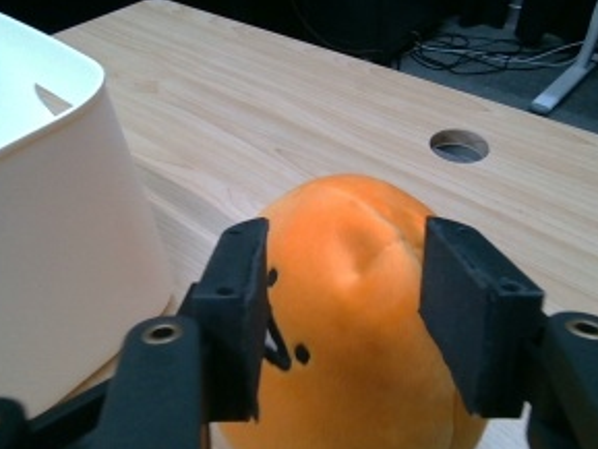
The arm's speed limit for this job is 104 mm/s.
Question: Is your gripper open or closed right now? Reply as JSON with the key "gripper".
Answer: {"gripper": "open"}

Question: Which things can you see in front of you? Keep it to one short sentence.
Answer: I can see an orange plush toy, a white container, a wooden table with a round hole, and some cables on the floor.

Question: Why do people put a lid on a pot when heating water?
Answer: A lid traps heat, so the water boils sooner.

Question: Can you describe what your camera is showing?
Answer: Black gripper fingers are on either side of a round orange plush toy with a face, on a light wooden table beside a white container.

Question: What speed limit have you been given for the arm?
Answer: 104 mm/s

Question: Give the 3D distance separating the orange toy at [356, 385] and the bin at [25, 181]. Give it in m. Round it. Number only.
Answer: 0.14

